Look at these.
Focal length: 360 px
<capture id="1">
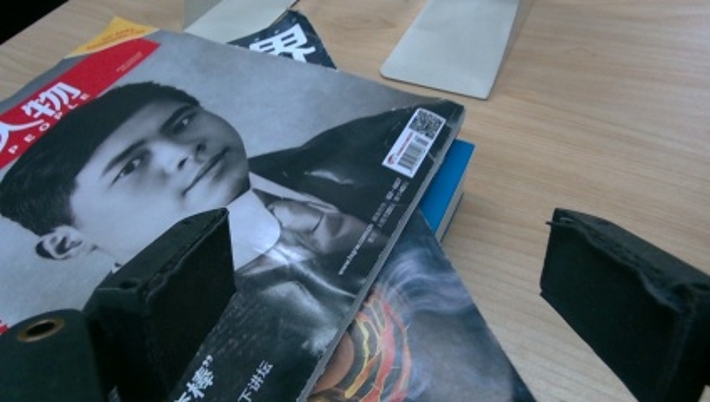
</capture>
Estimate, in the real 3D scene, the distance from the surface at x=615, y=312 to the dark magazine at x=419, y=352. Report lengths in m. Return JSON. {"value_m": 0.061}
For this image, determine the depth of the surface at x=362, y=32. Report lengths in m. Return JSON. {"value_m": 0.310}
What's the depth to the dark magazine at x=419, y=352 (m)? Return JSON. {"value_m": 0.116}
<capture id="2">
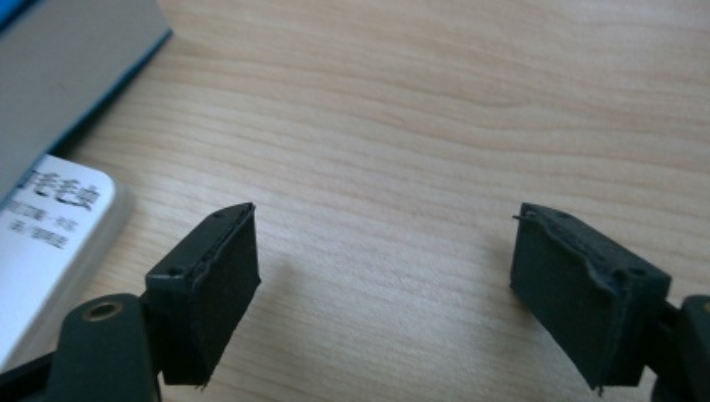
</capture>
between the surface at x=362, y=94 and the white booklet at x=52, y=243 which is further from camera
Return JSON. {"value": "surface at x=362, y=94"}
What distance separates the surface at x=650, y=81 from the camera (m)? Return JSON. {"value_m": 0.131}
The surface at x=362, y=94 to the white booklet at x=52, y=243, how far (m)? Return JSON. {"value_m": 0.112}
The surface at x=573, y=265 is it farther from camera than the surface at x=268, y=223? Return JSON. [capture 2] {"value": false}
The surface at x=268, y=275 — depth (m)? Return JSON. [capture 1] {"value_m": 0.130}
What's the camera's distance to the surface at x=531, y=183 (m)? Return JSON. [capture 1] {"value_m": 0.208}
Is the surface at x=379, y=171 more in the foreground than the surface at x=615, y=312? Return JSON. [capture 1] {"value": false}
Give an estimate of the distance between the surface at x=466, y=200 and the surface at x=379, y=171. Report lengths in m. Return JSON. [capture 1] {"value_m": 0.078}
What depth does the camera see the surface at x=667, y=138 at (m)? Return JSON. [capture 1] {"value_m": 0.211}
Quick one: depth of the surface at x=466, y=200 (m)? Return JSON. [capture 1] {"value_m": 0.208}
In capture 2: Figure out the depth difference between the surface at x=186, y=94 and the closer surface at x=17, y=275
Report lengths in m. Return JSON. {"value_m": 0.041}
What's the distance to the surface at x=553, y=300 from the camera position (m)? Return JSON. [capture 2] {"value_m": 0.076}
